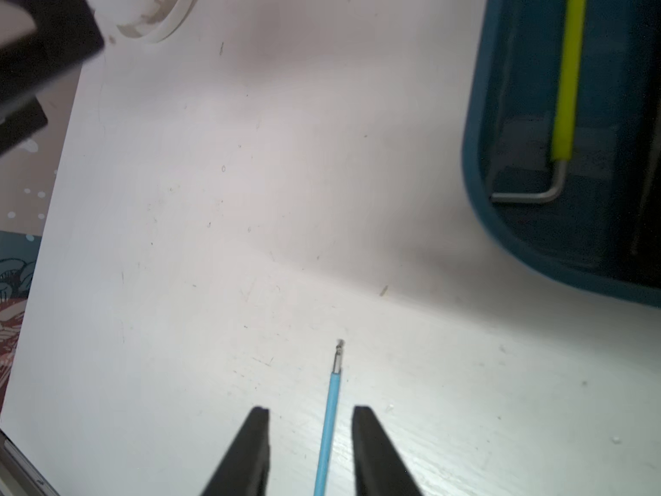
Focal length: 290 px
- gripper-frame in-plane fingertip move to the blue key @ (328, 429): right by 1 centimetre / down by 9 centimetres
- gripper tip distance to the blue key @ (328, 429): 11 centimetres
